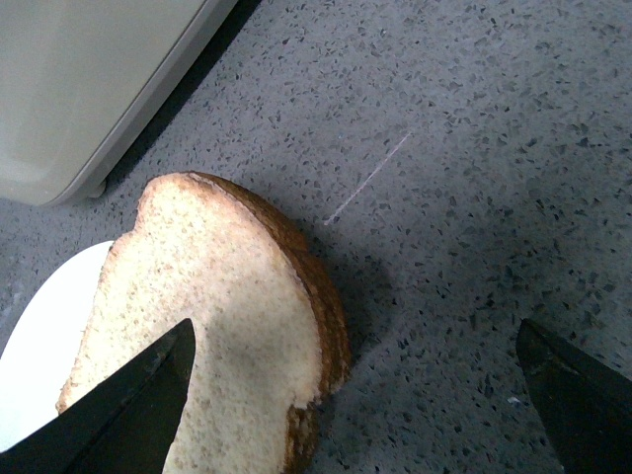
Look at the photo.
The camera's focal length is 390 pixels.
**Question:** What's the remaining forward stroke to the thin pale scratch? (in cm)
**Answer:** 5.1 cm

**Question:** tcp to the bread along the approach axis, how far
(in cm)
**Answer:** 1.2 cm

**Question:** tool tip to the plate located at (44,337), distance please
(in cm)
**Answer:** 18.3 cm

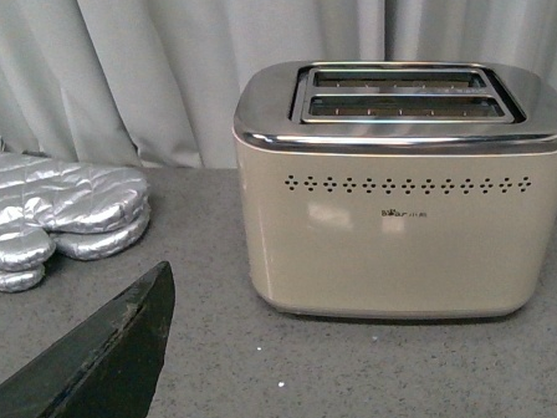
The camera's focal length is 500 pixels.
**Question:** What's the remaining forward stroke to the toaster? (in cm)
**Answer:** 20.5 cm

